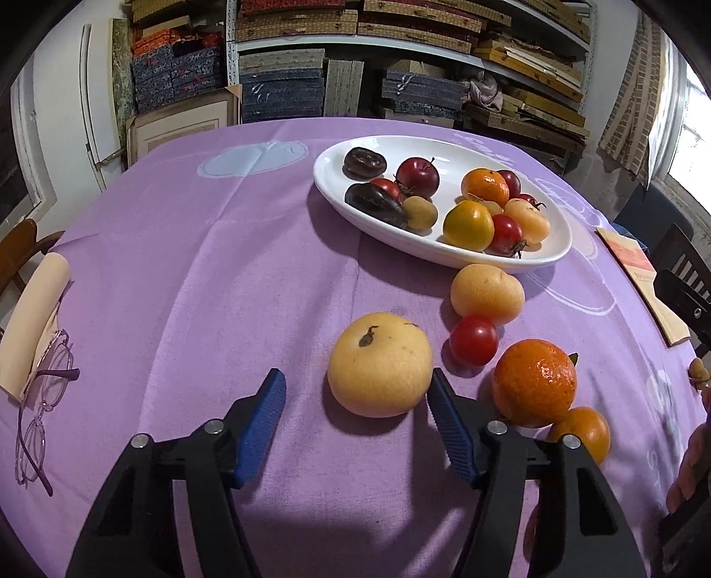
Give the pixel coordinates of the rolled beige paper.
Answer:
(33, 320)

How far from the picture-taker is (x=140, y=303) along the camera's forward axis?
0.15 meters

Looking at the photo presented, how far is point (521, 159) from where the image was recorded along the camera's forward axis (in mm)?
485

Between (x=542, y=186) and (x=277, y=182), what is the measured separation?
1.445 ft

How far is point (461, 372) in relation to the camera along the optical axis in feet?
0.45

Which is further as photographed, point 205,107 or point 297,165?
point 205,107

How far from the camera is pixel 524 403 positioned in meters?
0.10

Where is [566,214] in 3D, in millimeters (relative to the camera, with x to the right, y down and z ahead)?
(323, -137, 313)

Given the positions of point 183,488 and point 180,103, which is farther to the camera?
point 180,103

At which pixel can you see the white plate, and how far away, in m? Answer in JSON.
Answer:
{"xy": [449, 256], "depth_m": 0.153}

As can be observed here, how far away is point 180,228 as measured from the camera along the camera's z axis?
21.3 centimetres

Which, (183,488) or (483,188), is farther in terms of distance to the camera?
(483,188)

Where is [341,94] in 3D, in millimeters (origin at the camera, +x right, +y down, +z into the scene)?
(-71, -970, 1000)

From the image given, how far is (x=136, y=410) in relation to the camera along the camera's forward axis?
4.14 inches

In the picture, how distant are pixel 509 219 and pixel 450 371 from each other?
0.13 m

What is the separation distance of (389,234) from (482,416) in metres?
0.12

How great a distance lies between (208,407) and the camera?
11.5 cm

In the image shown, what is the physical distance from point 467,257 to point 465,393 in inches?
3.02

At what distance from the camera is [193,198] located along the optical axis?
0.25m
